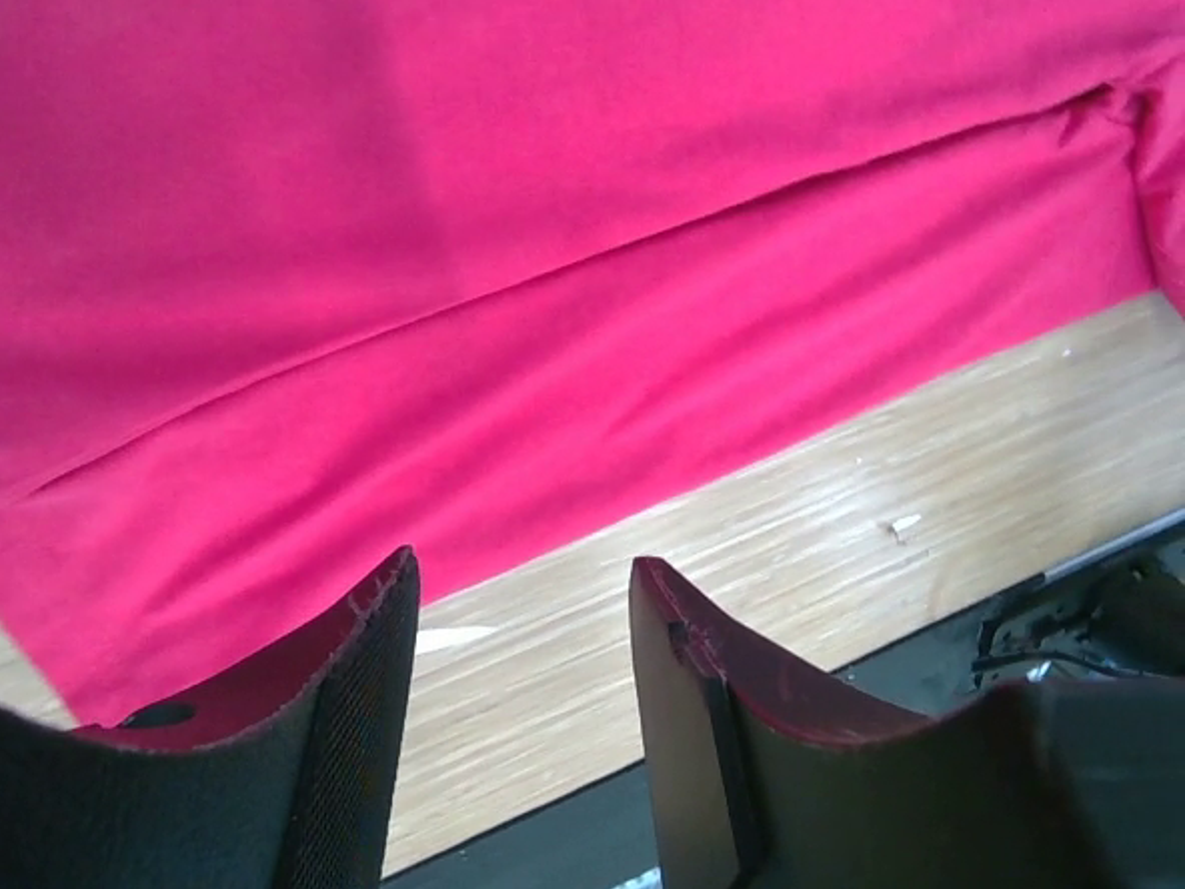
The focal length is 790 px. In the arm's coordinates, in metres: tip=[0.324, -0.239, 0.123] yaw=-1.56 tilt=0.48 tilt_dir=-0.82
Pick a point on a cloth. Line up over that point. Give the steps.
Cloth: at (301, 279)
Spot straight below the gripper: (403, 351)
Offset right in the image ≈ -0.026 m
Offset up in the image ≈ 0.024 m
Image right, in the arm's axes = (cos(yaw), sin(yaw)) = (cos(-1.56), sin(-1.56)) = (0.011, -1.000)
Image up, in the arm's axes = (-sin(yaw), cos(yaw)) = (1.000, 0.011)
Move = offset right × image right + offset up × image up = -0.026 × (0.011, -1.000) + 0.024 × (1.000, 0.011) = (0.024, 0.026) m
New position = tip + move = (0.324, -0.239) + (0.024, 0.026) = (0.348, -0.213) m
Distance to move = √(0.024² + 0.026²) = 0.035 m
Lined up to begin with (within 0.02 m)? 0.035 ≥ 0.02, so no
